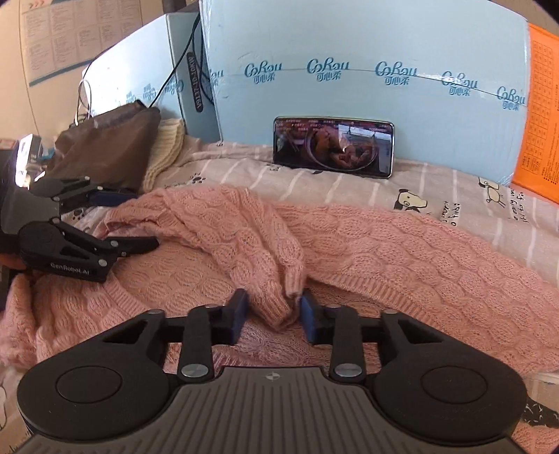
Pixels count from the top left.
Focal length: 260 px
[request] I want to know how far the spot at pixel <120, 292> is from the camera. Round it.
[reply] about 17 cm
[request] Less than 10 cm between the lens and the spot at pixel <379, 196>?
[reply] nope
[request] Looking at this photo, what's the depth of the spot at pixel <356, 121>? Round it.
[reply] about 30 cm
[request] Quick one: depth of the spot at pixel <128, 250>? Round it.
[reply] about 20 cm
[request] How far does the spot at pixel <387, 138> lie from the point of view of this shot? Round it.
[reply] about 29 cm
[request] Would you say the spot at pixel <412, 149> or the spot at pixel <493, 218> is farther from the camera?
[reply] the spot at pixel <412, 149>
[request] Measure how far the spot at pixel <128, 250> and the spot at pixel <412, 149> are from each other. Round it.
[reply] about 35 cm
